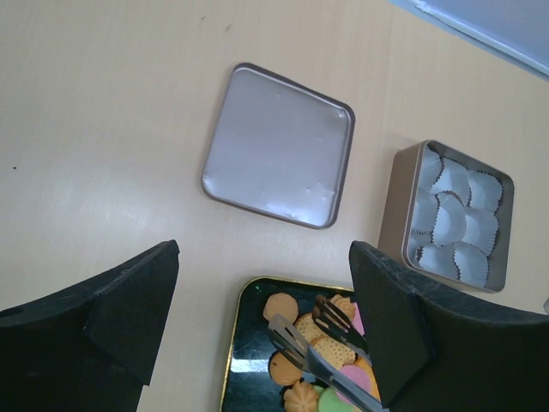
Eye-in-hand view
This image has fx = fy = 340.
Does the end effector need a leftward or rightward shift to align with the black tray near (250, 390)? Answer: left
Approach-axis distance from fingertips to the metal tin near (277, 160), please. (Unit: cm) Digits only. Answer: 24.9
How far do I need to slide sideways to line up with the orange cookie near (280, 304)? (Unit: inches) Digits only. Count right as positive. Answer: 0.4
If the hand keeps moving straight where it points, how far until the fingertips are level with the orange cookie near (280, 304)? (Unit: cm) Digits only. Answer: 8.6
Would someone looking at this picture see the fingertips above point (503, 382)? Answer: yes
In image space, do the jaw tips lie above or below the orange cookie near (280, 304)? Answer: above
